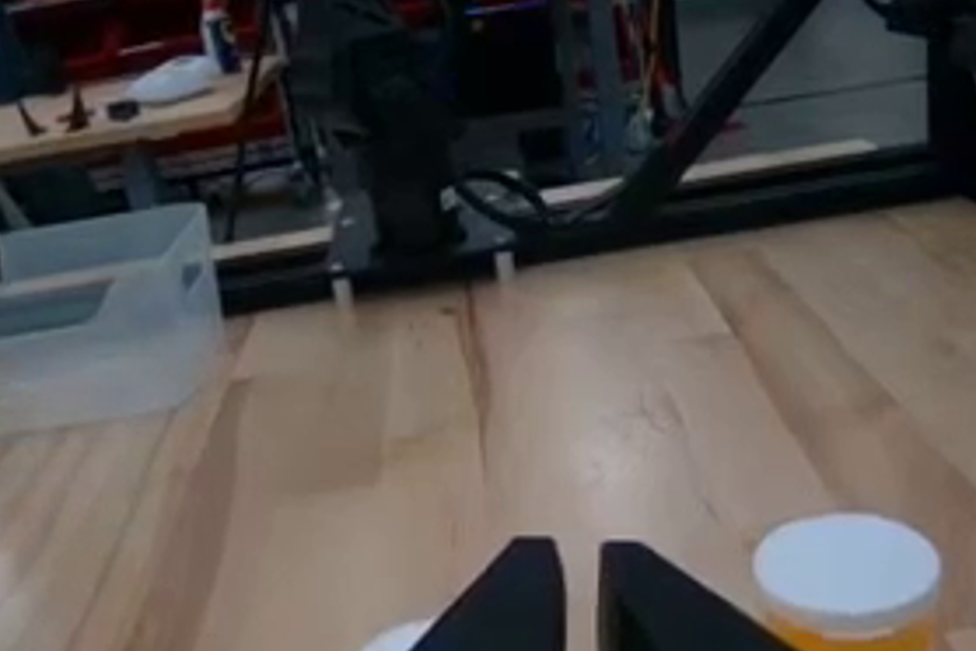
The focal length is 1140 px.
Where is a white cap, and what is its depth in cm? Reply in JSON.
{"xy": [848, 568], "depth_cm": 28.7}
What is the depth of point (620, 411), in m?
0.534
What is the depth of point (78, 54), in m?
3.353
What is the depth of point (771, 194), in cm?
75.0
